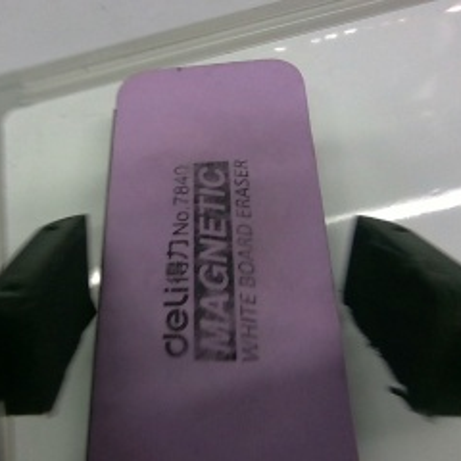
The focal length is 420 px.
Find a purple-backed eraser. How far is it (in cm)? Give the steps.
Position in the image: (221, 385)
Endpoints: (104, 261), (329, 261)
Span in the image = 329 − 104 = 225 px
Actual span ≈ 4.4 cm
Depth = focal length × actual span / span in the image = 420 × 4.4 / 225 = 8.2 cm
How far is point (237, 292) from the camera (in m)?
0.08
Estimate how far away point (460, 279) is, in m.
0.07
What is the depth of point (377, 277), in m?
0.08
